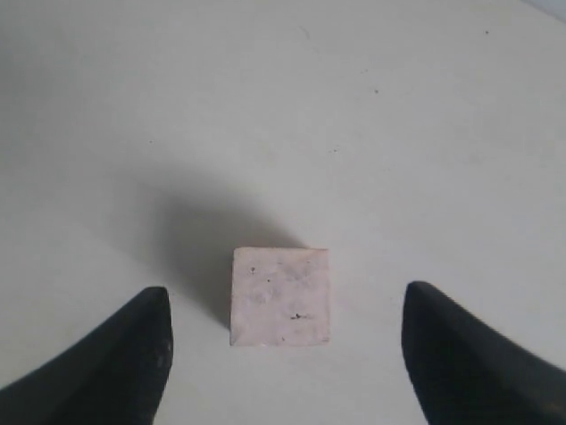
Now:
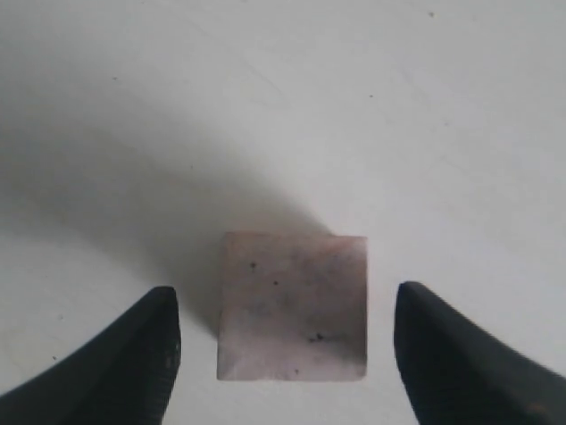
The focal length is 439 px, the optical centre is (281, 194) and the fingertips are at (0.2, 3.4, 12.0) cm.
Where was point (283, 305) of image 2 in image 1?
[273, 295]
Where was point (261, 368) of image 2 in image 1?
[259, 337]
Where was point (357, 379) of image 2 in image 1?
[323, 343]
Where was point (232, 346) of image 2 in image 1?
[239, 323]
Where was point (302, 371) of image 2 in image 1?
[286, 339]
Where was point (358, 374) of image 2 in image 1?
[324, 340]
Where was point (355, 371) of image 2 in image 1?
[322, 339]
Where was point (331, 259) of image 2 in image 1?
[305, 264]
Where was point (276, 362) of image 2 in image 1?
[269, 333]
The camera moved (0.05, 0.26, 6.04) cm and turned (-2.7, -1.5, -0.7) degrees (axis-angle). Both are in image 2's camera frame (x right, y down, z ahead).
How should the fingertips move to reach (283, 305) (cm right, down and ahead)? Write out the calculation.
In image 1: (273, 295)
Lens distortion: small
With the camera's turn undone = (273, 295) rotated by (2.7, 1.5, 0.7) degrees = (283, 273)
Parallax in y = 273 - 305 = -32 px
Pixels from centre = 273 - 194 = 79 px
Depth = (focal length * move down - pixels from centre * move ahead) / parallax = (439 * 0.26 - 79 * 6.04) / (-32) = (114.14 - 477.16) / (-32) = -363.02 / (-32) = 11.3 cm
Right of the camera = (x - centre x) * depth / focal length = (283 - 281) * 11.3 / 439 = 0.1 cm
Down from the camera = (y - centre y) * depth / focal length = (305 - 194) * 11.3 / 439 = 2.9 cm
From the fingertips = (right, down, depth) - fingertips = (0.1, 2.9, 11.3) - (0.2, 3.4, 12.0) = (-0.1, -0.5, -0.7) cm
Between the fingers? yes
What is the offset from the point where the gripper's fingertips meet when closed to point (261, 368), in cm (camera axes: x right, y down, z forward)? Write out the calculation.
In image 1: (259, 337)
Lens distortion: small
With the camera's turn undone = (259, 337) rotated by (2.7, 1.5, 0.7) degrees = (269, 314)
Parallax in y = 314 - 368 = -54 px
Pixels from centre = 314 - 194 = 120 px
Depth = (focal length * move down - pixels from centre * move ahead) / parallax = (439 * 0.26 - 120 * 6.04) / (-54) = (114.14 - 724.8) / (-54) = -610.66 / (-54) = 11.3 cm
Right of the camera = (x - centre x) * depth / focal length = (261 - 281) * 11.3 / 439 = -0.5 cm
Down from the camera = (y - centre y) * depth / focal length = (368 - 194) * 11.3 / 439 = 4.5 cm
From the fingertips = (right, down, depth) - fingertips = (-0.5, 4.5, 11.3) - (0.2, 3.4, 12.0) = (-0.7, 1.1, -0.7) cm
Between the fingers? yes
